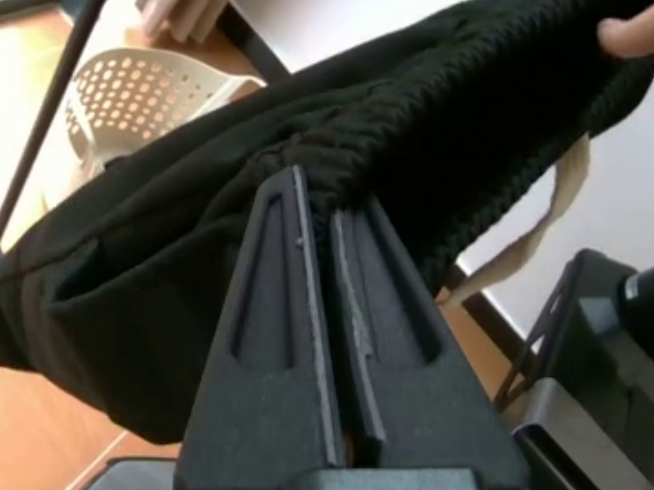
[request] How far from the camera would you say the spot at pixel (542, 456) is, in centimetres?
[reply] Its depth is about 45.3 centimetres.
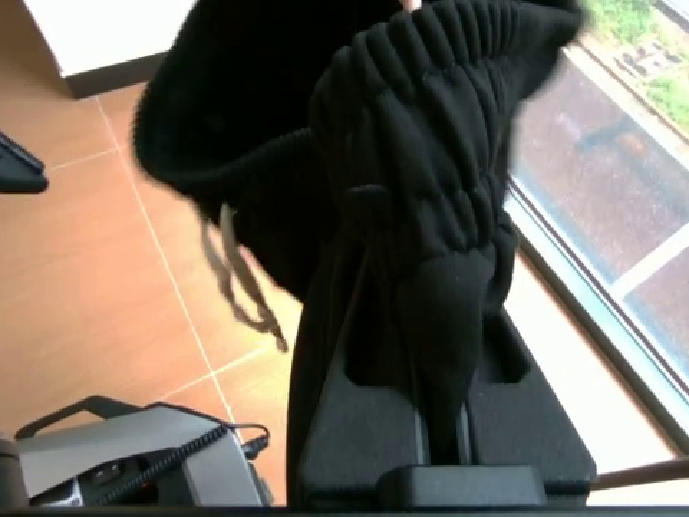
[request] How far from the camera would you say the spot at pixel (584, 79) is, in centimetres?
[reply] Its depth is about 104.5 centimetres.
